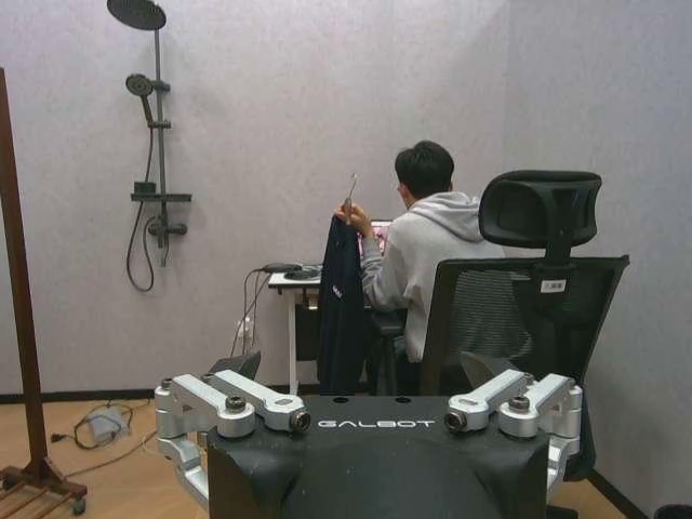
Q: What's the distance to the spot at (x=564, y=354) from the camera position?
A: 1.09 metres
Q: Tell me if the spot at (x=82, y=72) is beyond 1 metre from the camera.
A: yes
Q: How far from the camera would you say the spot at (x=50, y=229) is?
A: 2.23 metres
